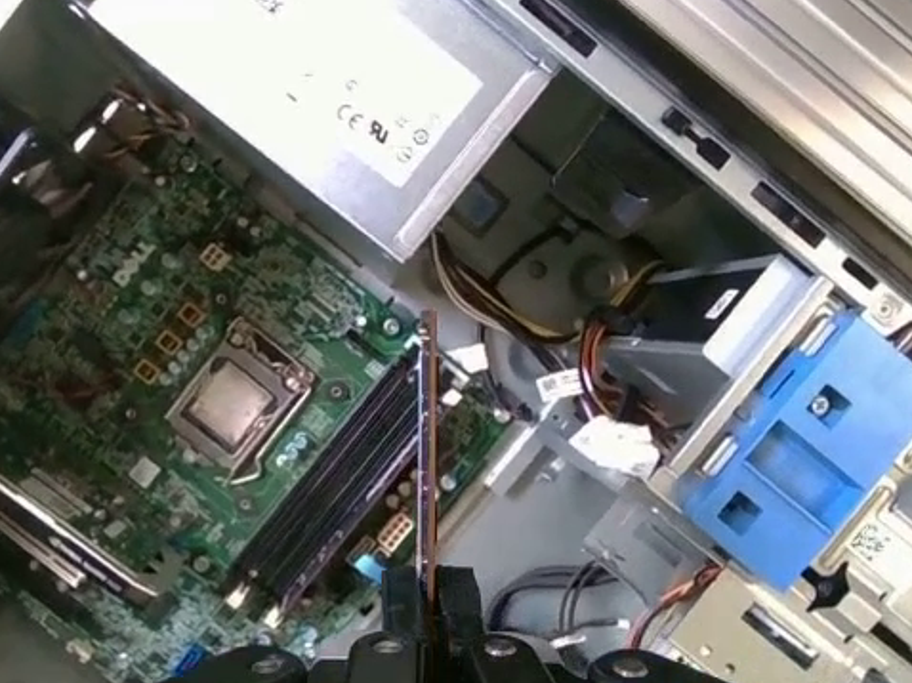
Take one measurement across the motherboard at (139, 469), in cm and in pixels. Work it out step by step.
Actual span ≈ 24.5 cm
Edge pixels: (27, 609), (320, 244)
Span in pixels = √((320 − 27)² + (609 − 244)²) = 468 px
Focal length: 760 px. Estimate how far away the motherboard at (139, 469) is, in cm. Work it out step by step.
Depth = focal length × actual span ÷ span in pixels = 760 × 24.5 ÷ 468 = 39.8 cm
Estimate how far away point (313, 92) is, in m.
0.238
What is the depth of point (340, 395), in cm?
38.7
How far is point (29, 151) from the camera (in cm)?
24.5
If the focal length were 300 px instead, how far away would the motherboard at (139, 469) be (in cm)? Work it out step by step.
Depth = focal length × actual span ÷ span in pixels = 300 × 24.5 ÷ 468 = 15.7 cm
